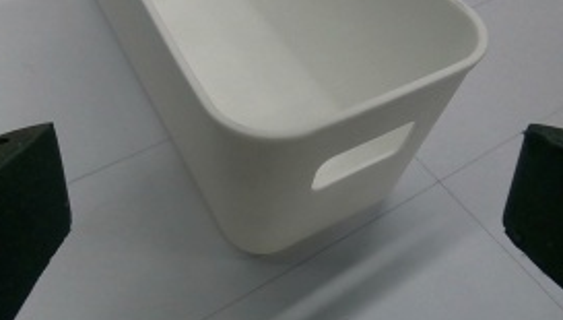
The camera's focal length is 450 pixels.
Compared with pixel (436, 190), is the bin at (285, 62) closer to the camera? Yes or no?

no

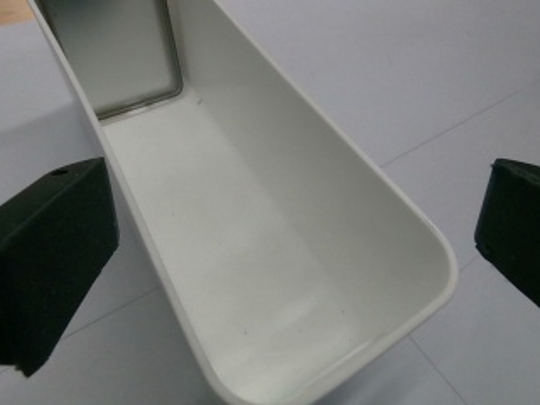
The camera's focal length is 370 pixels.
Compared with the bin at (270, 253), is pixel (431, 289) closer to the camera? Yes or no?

yes

